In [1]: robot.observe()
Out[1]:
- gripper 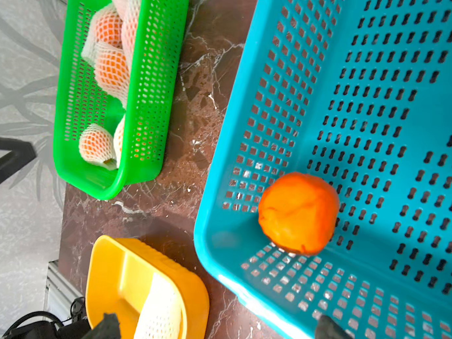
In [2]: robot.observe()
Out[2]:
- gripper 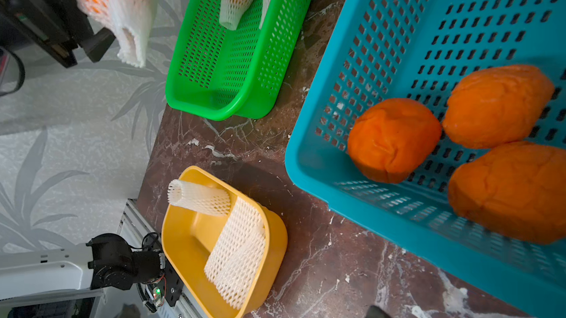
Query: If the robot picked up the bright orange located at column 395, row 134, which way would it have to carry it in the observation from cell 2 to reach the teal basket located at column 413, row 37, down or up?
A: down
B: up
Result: B: up
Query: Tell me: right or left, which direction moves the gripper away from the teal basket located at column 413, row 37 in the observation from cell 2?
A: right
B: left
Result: B: left
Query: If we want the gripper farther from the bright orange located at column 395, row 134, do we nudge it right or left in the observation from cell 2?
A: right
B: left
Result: B: left
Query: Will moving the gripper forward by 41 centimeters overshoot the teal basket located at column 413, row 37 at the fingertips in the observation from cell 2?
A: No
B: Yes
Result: B: Yes
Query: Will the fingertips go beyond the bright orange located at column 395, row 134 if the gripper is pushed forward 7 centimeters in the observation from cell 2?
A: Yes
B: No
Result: B: No
